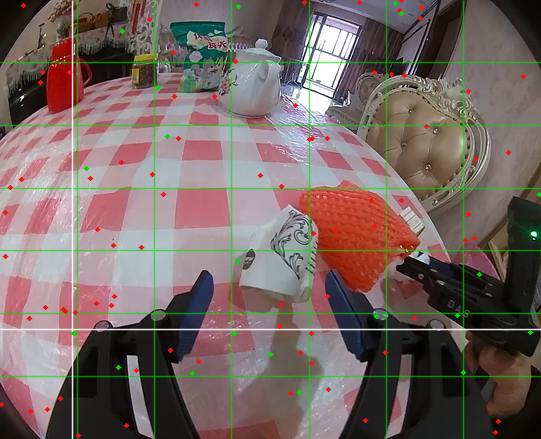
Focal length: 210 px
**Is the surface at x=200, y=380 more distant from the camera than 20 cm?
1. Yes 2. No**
2

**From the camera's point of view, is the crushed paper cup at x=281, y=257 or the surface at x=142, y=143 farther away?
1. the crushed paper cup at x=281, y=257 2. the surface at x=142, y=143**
2

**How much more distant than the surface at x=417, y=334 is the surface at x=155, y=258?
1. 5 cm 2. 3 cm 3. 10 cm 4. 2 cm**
3

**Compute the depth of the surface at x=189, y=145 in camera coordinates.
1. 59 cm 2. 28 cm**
2

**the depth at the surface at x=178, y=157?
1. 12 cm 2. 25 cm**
2

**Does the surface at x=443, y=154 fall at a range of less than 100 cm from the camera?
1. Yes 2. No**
1

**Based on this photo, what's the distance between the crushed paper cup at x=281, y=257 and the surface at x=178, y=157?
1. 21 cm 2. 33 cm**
1

